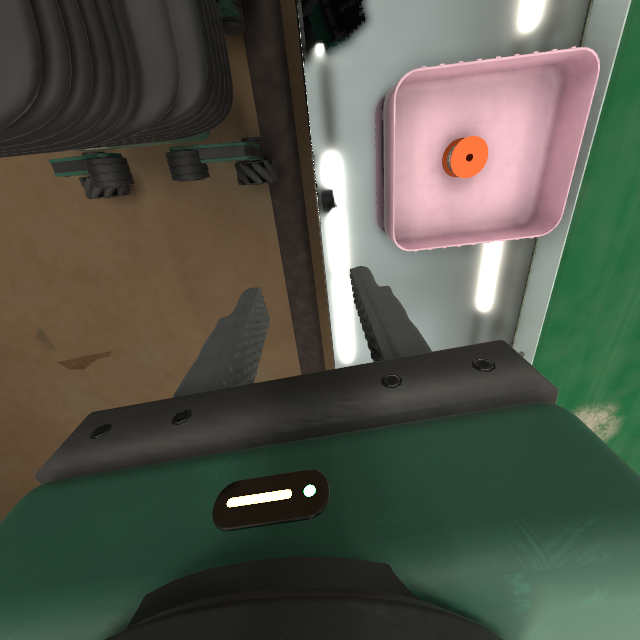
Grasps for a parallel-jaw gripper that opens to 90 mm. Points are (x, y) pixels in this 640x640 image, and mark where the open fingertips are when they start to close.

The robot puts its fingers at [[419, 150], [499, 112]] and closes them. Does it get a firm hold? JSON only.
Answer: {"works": false, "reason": "slips"}

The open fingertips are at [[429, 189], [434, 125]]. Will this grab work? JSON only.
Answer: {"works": false, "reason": "slips"}

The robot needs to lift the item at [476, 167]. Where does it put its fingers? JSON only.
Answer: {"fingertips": [[455, 188], [466, 124]]}

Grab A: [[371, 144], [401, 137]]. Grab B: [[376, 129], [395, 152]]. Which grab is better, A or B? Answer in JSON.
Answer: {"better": "A", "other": "finger_hits_object"}

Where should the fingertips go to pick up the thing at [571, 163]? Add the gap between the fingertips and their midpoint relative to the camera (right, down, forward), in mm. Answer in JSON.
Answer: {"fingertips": [[482, 101], [500, 31]], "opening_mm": 49, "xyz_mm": [152, -224, 267]}

